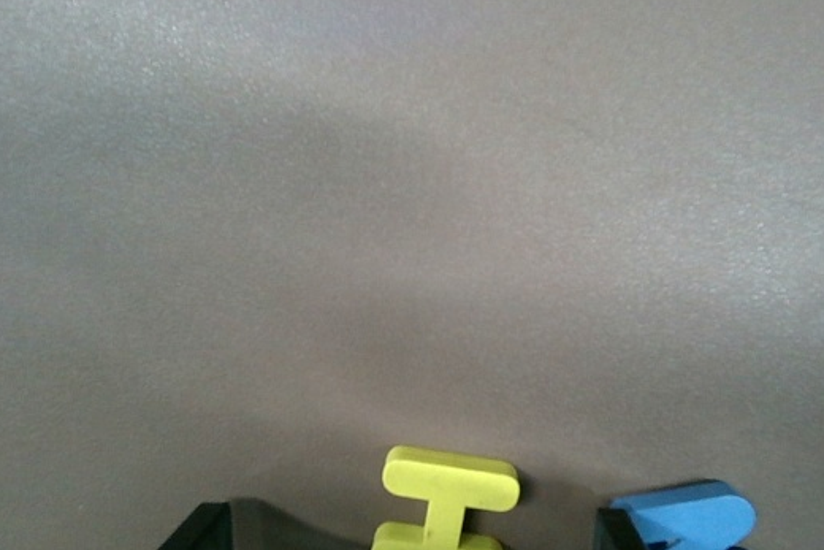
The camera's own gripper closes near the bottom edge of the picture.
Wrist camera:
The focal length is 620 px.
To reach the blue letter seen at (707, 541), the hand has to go right.
